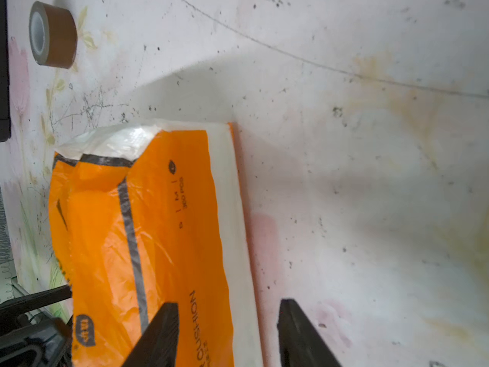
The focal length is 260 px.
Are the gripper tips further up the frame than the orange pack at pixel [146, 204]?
No
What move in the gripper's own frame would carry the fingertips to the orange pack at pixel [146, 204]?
Left: 3.4 cm / up: 2.7 cm / forward: 2.7 cm
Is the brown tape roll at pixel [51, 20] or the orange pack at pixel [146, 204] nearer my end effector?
The orange pack
